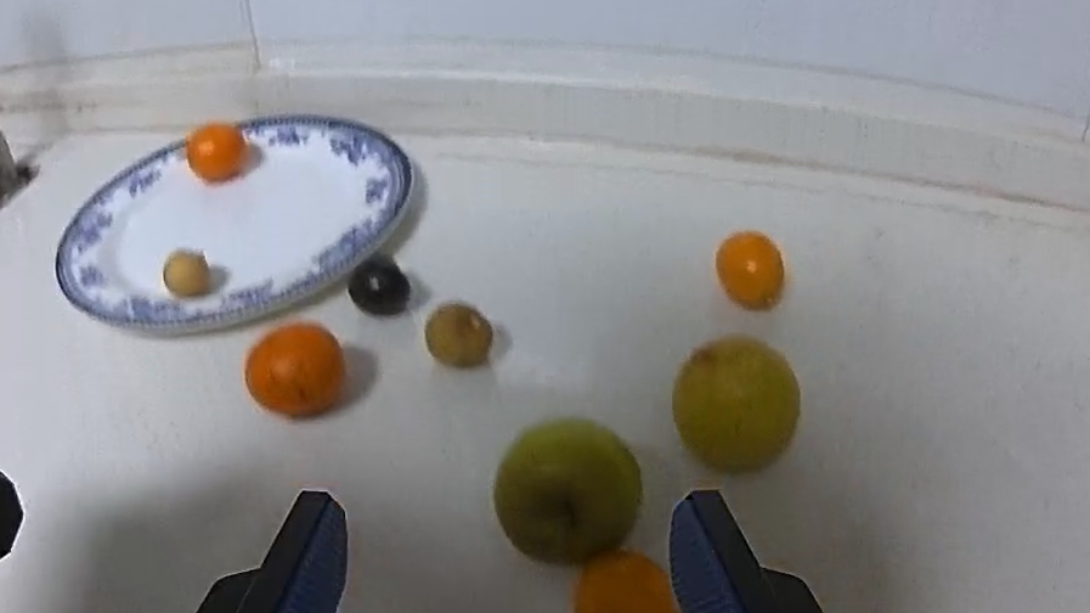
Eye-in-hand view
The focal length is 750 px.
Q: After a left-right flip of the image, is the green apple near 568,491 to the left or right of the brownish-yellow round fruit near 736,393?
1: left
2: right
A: 2
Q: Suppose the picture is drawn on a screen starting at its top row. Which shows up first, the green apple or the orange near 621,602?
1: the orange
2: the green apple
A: 2
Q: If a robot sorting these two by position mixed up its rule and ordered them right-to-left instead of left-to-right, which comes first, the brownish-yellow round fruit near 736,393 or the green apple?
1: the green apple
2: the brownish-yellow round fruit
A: 2
